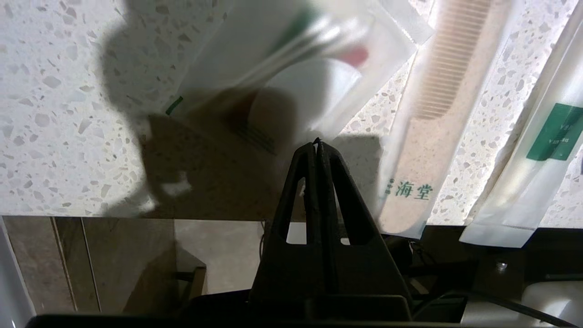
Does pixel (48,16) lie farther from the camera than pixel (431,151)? no
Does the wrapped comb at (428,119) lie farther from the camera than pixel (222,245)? no
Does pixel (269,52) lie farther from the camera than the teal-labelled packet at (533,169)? no
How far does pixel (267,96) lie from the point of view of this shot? roughly 5.2 inches
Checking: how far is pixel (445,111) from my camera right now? roughly 5.5 inches
